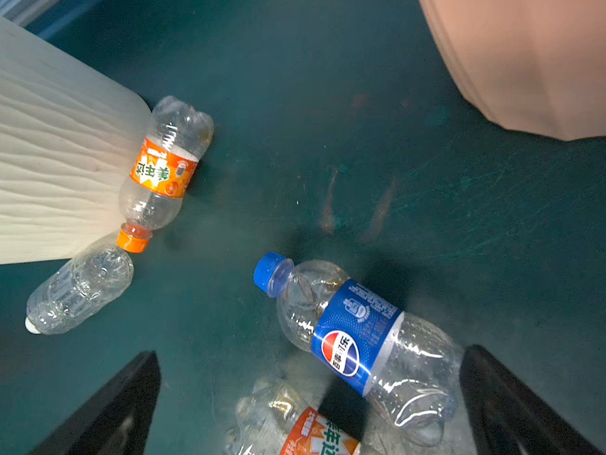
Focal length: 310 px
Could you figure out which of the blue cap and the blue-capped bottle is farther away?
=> The blue cap.
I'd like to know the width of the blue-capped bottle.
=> 54 mm.
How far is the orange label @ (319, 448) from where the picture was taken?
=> 202 mm.
